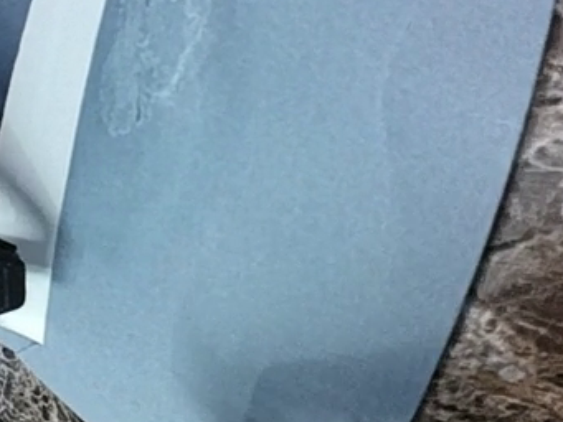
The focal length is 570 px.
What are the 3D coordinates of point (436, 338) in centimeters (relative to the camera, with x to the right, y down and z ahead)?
(2.4, 2.0, 8.5)

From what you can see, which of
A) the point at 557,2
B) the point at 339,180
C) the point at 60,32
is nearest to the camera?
the point at 557,2

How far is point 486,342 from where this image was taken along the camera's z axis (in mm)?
82

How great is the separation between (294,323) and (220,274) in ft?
0.056

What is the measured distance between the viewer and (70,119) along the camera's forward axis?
0.398 ft

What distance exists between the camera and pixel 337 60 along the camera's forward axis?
8.6cm

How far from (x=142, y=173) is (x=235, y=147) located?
0.024 meters

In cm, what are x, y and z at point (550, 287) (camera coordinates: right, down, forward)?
(3.9, 1.1, 7.6)

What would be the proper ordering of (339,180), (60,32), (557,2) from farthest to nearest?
(60,32), (339,180), (557,2)

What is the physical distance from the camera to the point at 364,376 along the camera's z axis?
92 mm

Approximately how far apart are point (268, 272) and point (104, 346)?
53 mm

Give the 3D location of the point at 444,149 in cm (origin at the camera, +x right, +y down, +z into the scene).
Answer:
(2.4, -0.9, 8.0)

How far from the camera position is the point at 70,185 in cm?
12.4

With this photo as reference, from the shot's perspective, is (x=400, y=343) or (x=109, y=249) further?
(x=109, y=249)

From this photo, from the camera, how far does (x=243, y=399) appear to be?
0.349 feet

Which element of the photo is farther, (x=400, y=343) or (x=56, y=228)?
(x=56, y=228)

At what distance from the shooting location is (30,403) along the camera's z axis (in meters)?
0.156

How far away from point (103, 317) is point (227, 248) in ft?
0.139

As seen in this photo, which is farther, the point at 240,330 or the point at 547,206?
the point at 240,330

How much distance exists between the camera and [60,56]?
0.395 ft

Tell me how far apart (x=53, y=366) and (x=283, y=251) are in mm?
86

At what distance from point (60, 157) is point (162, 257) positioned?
38mm

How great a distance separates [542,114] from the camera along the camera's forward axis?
0.073 m
